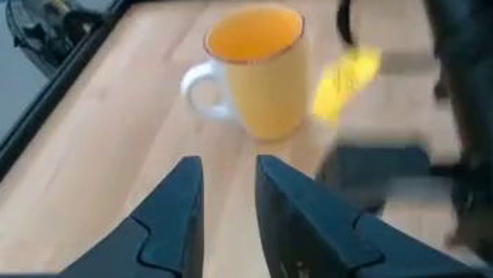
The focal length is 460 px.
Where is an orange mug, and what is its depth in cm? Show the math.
Pixel: (255, 44)
Opposite edges: (235, 119), (281, 6)
Apparent size = sqrt((281 - 235)^2 + (119 - 6)^2) = 122 px
Real size ≈ 10.7 cm
Distance from the camera = focal length * real size / apparent size = 460 * 10.7 / 122 = 40.3 cm
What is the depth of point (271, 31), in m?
0.411
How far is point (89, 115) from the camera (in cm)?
53.8
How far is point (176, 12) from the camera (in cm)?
67.5
